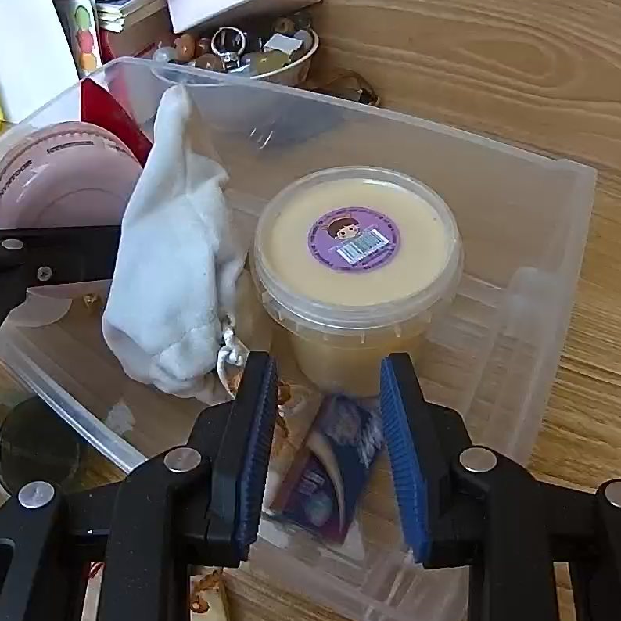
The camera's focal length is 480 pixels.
What's the distance from my viewpoint to the purple label at column 351, row 240? Round it. 15 centimeters
What's the actual width across the purple label at column 351, row 240? Round it. 3 centimeters
